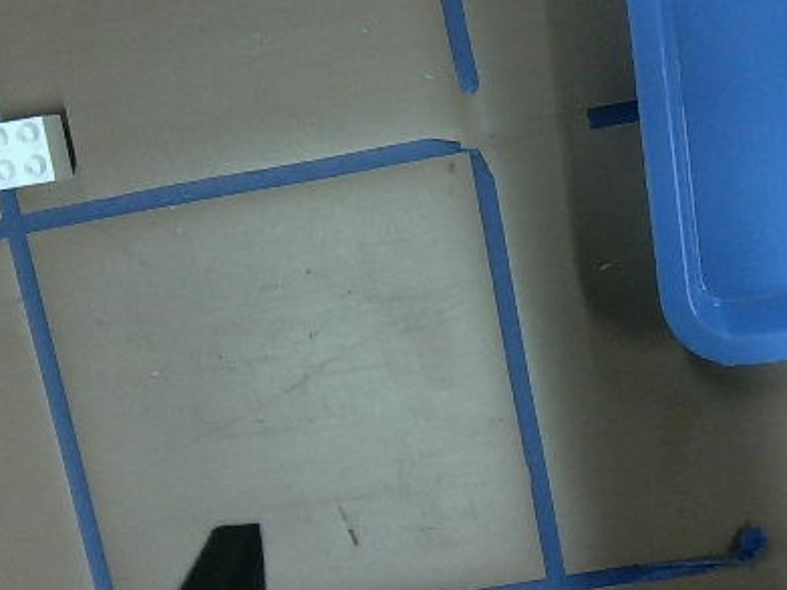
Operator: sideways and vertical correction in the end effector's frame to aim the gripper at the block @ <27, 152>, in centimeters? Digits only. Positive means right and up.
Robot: (-24.3, 4.7)
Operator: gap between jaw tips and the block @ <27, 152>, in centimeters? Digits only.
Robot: 40.3
